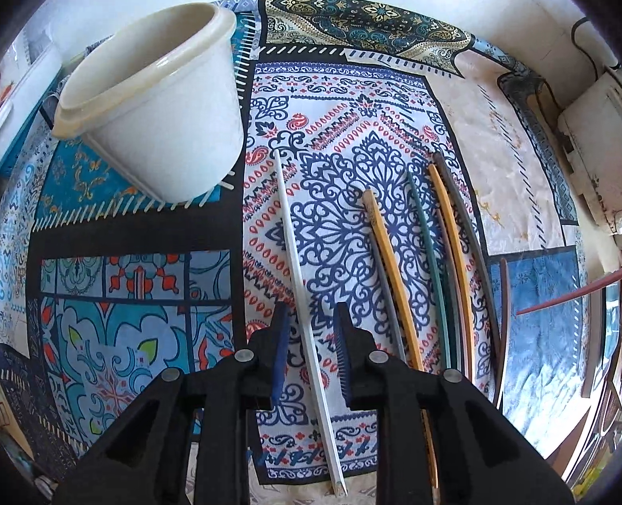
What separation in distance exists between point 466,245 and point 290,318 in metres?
0.13

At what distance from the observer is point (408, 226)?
146 millimetres

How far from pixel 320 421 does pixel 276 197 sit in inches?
5.27

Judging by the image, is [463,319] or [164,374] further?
[463,319]

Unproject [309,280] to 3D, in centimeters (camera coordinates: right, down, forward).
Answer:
(-0.1, 1.5, 13.3)

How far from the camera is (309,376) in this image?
0.12 meters

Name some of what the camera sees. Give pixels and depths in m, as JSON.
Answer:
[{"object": "patterned cloth mat", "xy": [133, 311], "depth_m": 0.117}, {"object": "long white plastic chopstick", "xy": [296, 279], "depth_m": 0.132}, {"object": "cream plastic cup", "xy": [153, 100], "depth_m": 0.058}]

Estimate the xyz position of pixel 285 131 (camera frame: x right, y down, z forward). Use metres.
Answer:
(-0.017, -0.083, 0.153)

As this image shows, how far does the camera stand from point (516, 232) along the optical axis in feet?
0.52

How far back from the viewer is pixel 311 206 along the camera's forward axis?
0.14 meters

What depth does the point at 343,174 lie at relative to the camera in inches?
5.81

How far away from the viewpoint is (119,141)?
0.07m

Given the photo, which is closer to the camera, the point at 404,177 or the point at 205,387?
the point at 205,387

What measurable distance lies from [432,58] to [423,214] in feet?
0.78

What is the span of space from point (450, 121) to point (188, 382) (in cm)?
25.9

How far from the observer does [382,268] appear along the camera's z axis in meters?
0.14

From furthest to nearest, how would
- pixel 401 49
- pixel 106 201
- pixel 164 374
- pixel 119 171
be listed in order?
pixel 401 49, pixel 106 201, pixel 119 171, pixel 164 374

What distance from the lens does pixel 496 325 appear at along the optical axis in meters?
0.14
